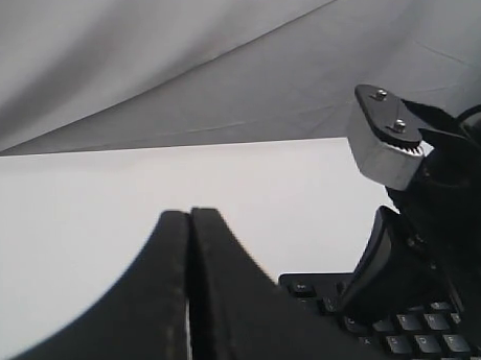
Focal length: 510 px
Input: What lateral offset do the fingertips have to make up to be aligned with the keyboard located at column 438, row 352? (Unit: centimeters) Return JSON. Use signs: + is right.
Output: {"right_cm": 12.1}
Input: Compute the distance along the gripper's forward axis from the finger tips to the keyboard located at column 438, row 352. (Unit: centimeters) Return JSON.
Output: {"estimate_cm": 9.8}
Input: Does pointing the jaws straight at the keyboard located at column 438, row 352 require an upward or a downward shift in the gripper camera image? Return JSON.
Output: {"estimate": "down"}
